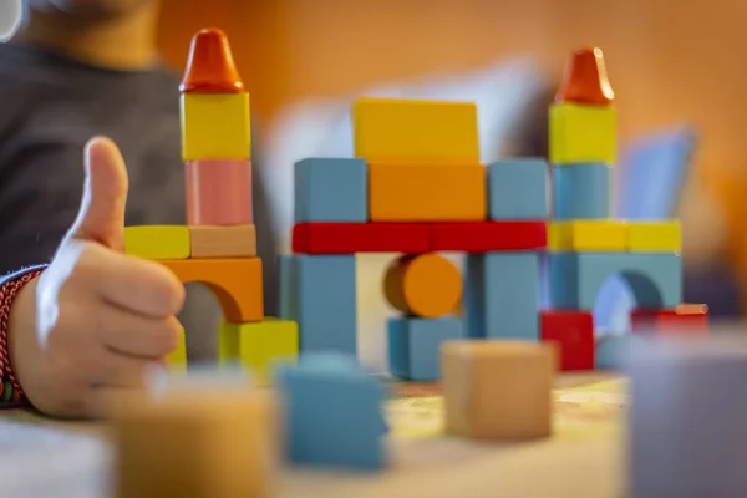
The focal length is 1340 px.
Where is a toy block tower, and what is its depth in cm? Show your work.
Position in the image: (218, 208)
Opposite edges: (198, 34), (260, 377)
Size in the image = √((260 - 198)² + (377 - 34)²) = 349 px
Physical size ≈ 13.8 cm
Distance = focal length · physical size / size in the image = 1340 · 13.8 / 349 = 53.0 cm
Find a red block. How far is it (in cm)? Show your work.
Position in the image: (360, 238)
Opposite edges: (293, 238), (428, 238)
Size in the image = 428 - 293 = 135 px
Physical size ≈ 5.5 cm
Distance = focal length · physical size / size in the image = 1340 · 5.5 / 135 = 54.6 cm
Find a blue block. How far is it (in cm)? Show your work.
Position in the image: (600, 267)
Opposite edges: (549, 278), (681, 278)
Size in the image = 681 - 549 = 132 px
Physical size ≈ 5.8 cm
Distance = focal length · physical size / size in the image = 1340 · 5.8 / 132 = 58.9 cm
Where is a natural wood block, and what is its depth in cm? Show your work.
Position in the image: (498, 389)
Opposite edges: (442, 382), (552, 395)
Size in the image = √((552 - 442)² + (395 - 382)²) = 111 px
Physical size ≈ 3.5 cm
Distance = focal length · physical size / size in the image = 1340 · 3.5 / 111 = 42.3 cm
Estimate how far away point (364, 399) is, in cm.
39.2
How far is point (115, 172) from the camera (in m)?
0.462
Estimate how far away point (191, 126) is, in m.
0.534
